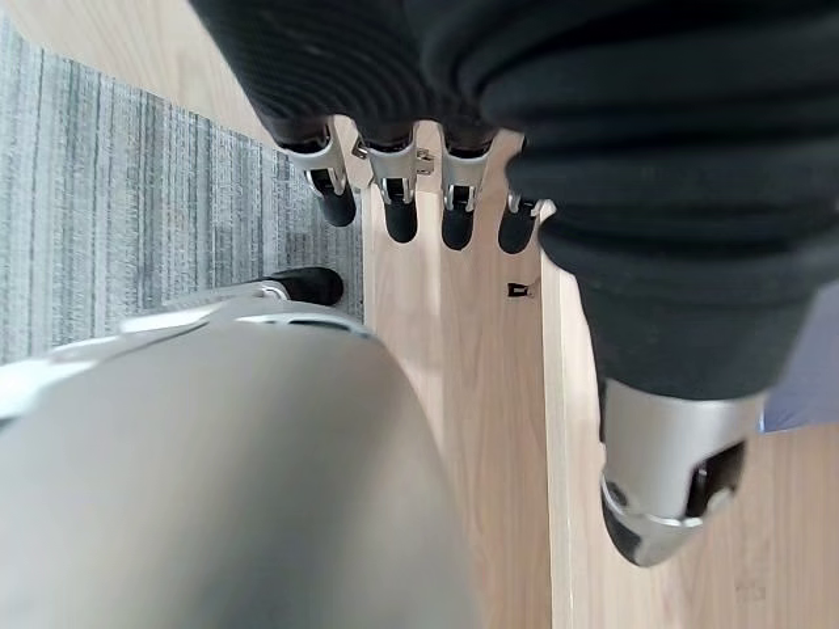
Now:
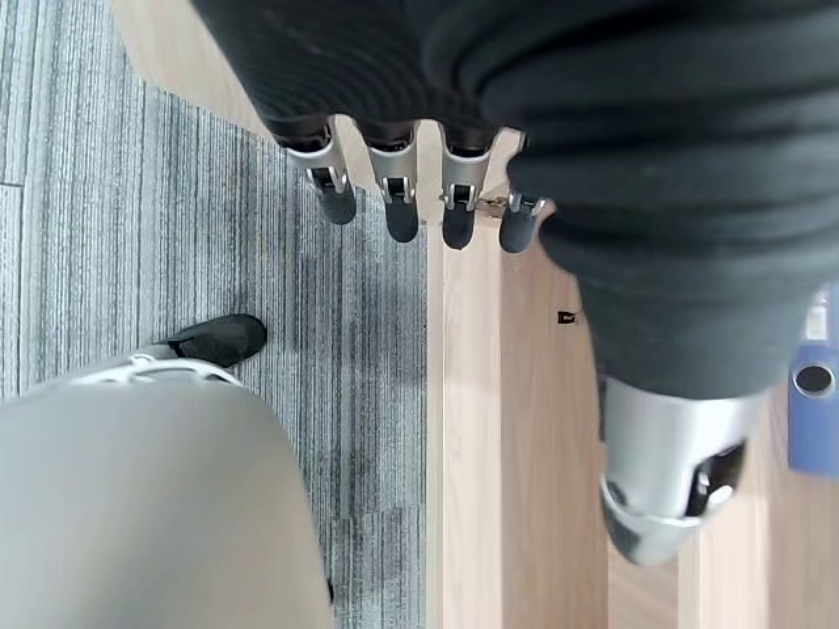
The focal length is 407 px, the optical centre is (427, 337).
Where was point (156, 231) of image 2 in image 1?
[51, 200]
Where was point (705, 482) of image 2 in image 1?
on the gripper
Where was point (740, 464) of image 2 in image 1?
on the gripper
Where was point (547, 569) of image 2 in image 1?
[503, 565]
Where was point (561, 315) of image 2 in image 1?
[512, 287]
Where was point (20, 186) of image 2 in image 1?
out of view
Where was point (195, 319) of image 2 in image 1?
[94, 292]
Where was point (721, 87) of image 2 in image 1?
on the gripper
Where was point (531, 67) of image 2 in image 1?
on the gripper
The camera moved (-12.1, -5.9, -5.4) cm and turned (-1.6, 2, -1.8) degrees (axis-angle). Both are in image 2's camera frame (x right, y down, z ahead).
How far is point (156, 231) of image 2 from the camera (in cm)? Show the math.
Same point in image 1: (51, 200)
Lens distortion: small
Without the rotation = (51, 200) rotated by (1.6, -2, 1.8) degrees = (25, 170)
Disparity in x = 25 - 156 = -131 px
Pixels from centre = 25 - 427 = -402 px
Depth = (focal length * move right - pixels from centre * move ahead) / disparity = (407 * (-12.1) - (-402) * (-5.4)) / (-131) = (-4924.7 - 2170.8) / (-131) = -7095.5 / (-131) = 54.2 cm
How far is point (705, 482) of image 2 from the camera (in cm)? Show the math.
Same point in image 1: it moves with the camera, so can't triangulate
Estimated depth ≈ 7.1 cm
